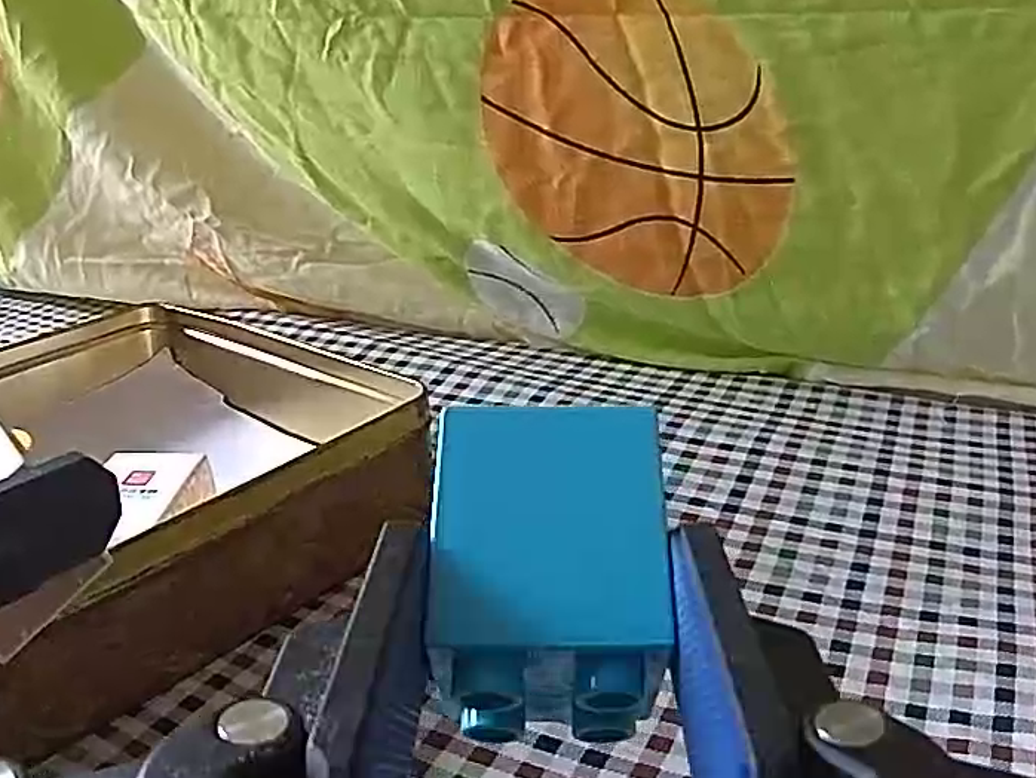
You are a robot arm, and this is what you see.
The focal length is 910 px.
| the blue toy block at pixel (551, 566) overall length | 1.7 in |
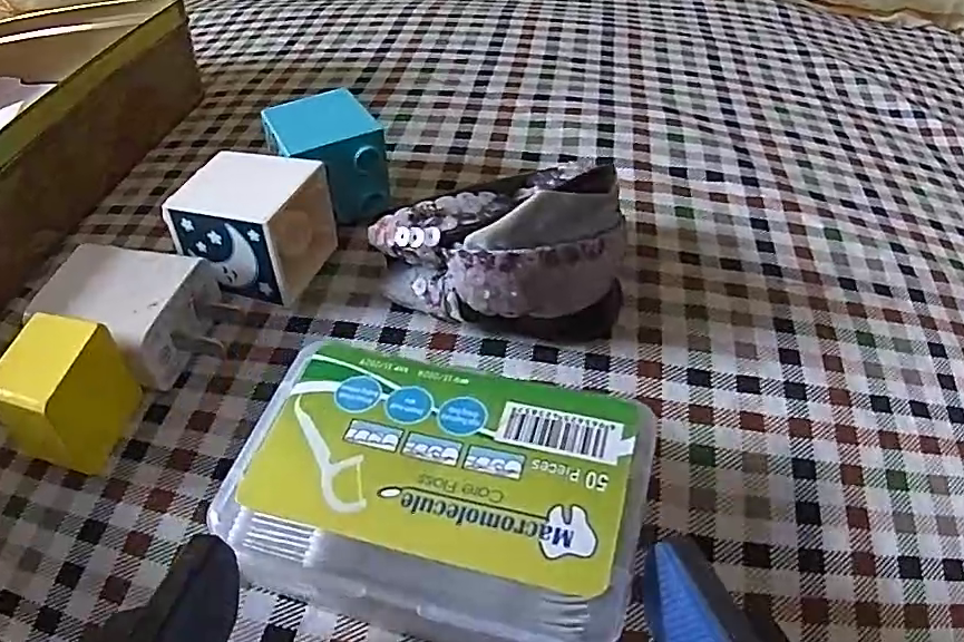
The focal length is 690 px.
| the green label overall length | 2.7 in |
